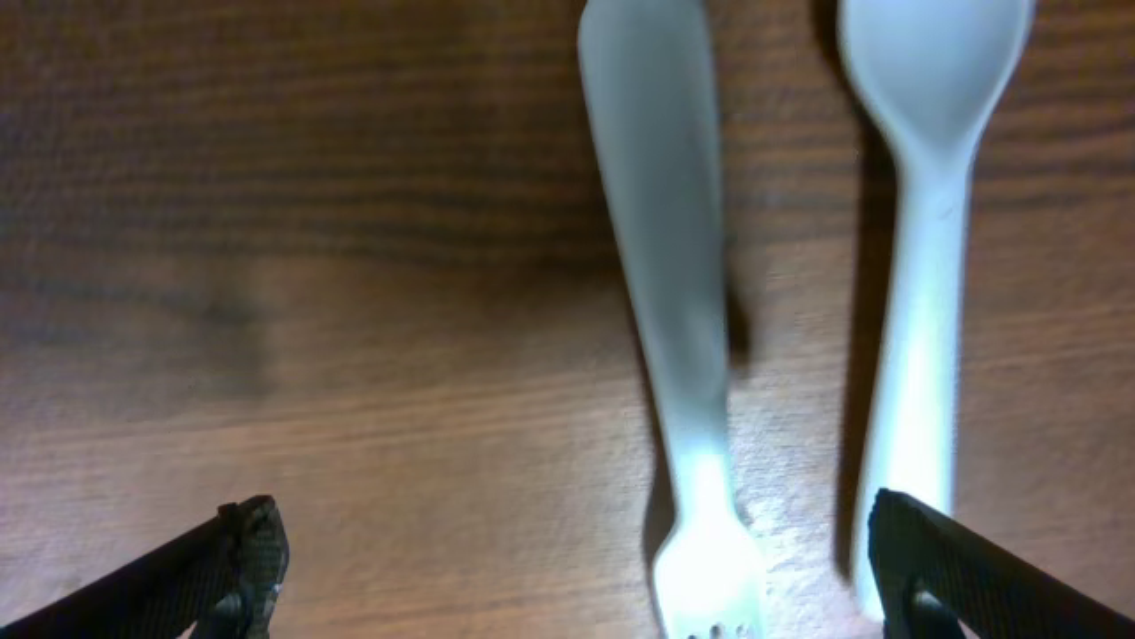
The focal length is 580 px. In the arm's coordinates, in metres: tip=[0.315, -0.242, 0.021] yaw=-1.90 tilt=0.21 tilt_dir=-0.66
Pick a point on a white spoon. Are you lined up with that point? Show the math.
White spoon: pixel (931, 50)
Spot straight below the gripper: (552, 445)
Error right in the picture ≈ 0.065 m
Error up in the picture ≈ 0.079 m
Picture right, in the arm's axes = (cos(yaw), sin(yaw)) = (cos(-1.90), sin(-1.90)) = (-0.323, -0.946)
Picture up, in the arm's axes = (-sin(yaw), cos(yaw)) = (0.946, -0.323)
Move = error right * picture right + error up * picture up = 0.065 * (-0.323, -0.946) + 0.079 * (0.946, -0.323) = (0.054, -0.087) m
Target = tip + move = (0.315, -0.242) + (0.054, -0.087) = (0.369, -0.329) m
Distance to move = sqrt(0.054^2 + (-0.087)^2) = 0.102 m
Lined up (within 0.02 m)? 0.102 >= 0.02, so no
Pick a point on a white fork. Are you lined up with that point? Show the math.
White fork: pixel (644, 36)
Spot straight below the gripper: (552, 445)
Error right in the picture ≈ 0.015 m
Error up in the picture ≈ 0.081 m
Picture right, in the arm's axes = (cos(yaw), sin(yaw)) = (cos(-1.90), sin(-1.90)) = (-0.323, -0.946)
Picture up, in the arm's axes = (-sin(yaw), cos(yaw)) = (0.946, -0.323)
Move = error right * picture right + error up * picture up = 0.015 * (-0.323, -0.946) + 0.081 * (0.946, -0.323) = (0.072, -0.040) m
Target = tip + move = (0.315, -0.242) + (0.072, -0.040) = (0.387, -0.282) m
Distance to move = sqrt(0.072^2 + (-0.040)^2) = 0.082 m
Lined up (within 0.02 m)? 0.082 >= 0.02, so no
